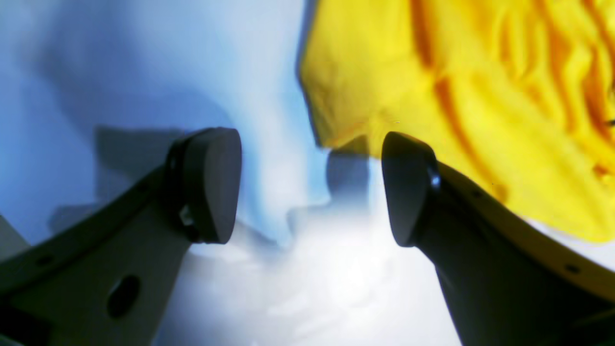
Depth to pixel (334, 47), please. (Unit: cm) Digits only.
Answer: 13.8
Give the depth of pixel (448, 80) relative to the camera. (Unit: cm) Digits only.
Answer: 15.5
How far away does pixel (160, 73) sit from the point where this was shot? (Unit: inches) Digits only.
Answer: 4.8
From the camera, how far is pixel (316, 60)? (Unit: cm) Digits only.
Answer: 13.7
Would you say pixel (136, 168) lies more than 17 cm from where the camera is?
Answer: no
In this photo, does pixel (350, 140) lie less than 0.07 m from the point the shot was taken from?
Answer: no
